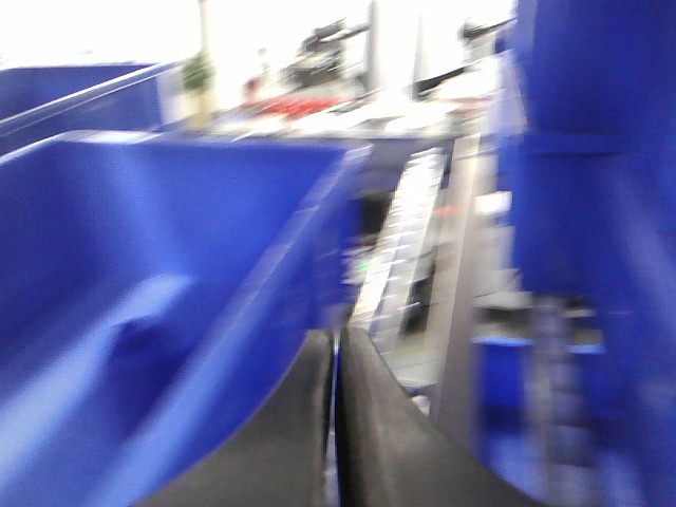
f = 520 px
farther item, the point at (584, 250) vs the point at (298, 364): point at (584, 250)
the point at (412, 281) camera depth (inches): 23.6
nearer item, the point at (459, 463) vs the point at (56, 471): point at (459, 463)
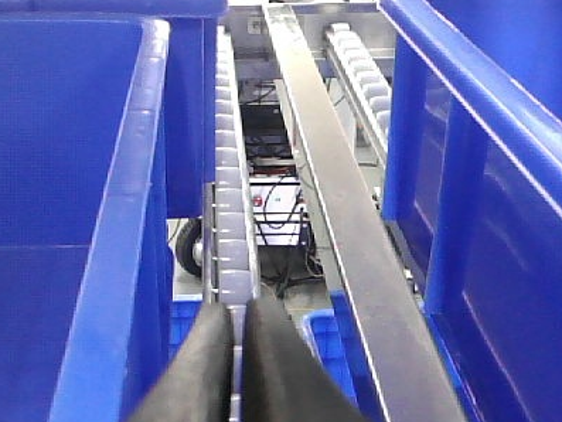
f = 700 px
farther item, the point at (43, 245) vs the point at (116, 411): point at (43, 245)
the point at (472, 111) camera depth (inches): 11.8
nearer item, the point at (370, 400) vs the point at (432, 118): point at (370, 400)
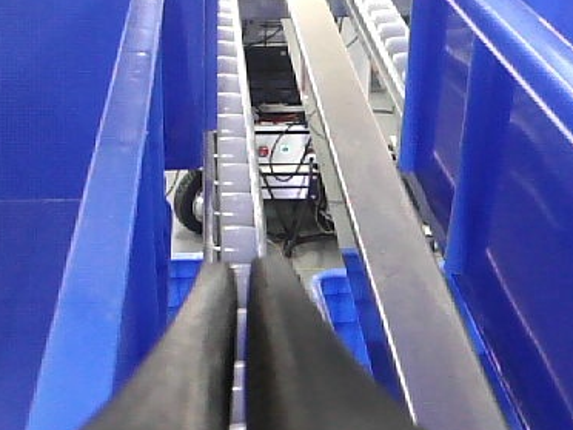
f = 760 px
farther item, the point at (373, 211) vs the point at (133, 275): point at (373, 211)
the point at (105, 309) camera depth (inches): 6.8
nearer item, the point at (331, 390) vs the point at (495, 407): point at (331, 390)
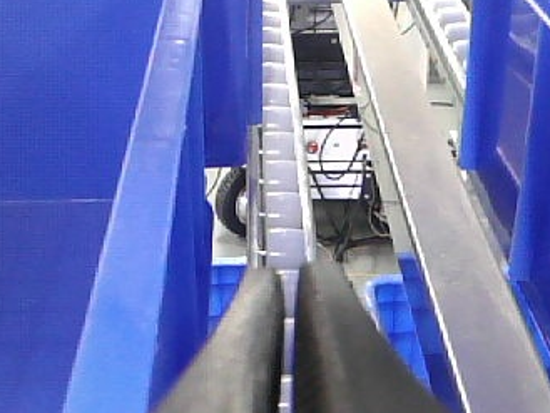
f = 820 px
farther item, the point at (549, 224) vs the point at (244, 393): point at (549, 224)
the point at (316, 310) camera depth (inches): 4.0
nearer item, the point at (121, 14) vs the point at (139, 196): point at (139, 196)
